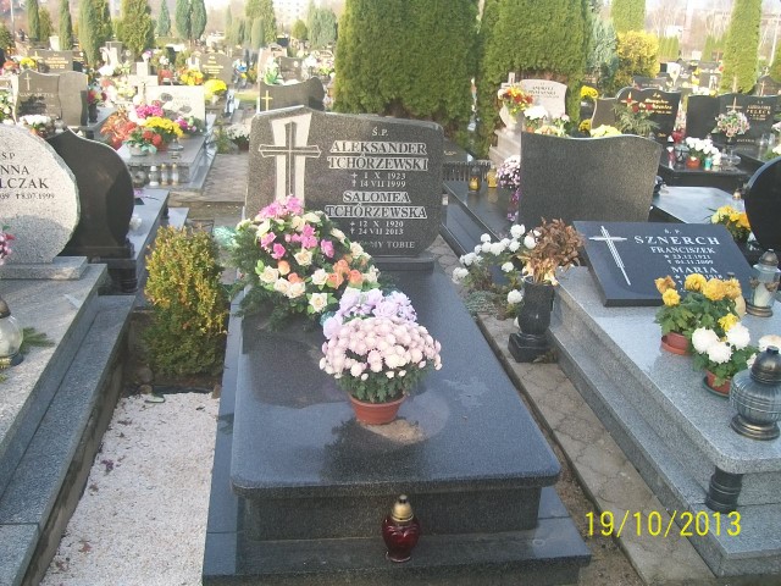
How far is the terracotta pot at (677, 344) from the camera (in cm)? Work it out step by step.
Edges: (661, 343), (689, 343)
True size ≈ 10.6 cm
Size in the image = 689 - 661 = 28 px
Focal length ≈ 810 px
Depth = focal length * true size / size in the image = 810 * 10.6 / 28 = 306.6 cm
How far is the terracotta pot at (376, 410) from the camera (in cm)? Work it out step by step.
Edges: (349, 399), (404, 399)
True size ≈ 16.7 cm
Size in the image = 404 - 349 = 55 px
Depth = focal length * true size / size in the image = 810 * 16.7 / 55 = 245.9 cm
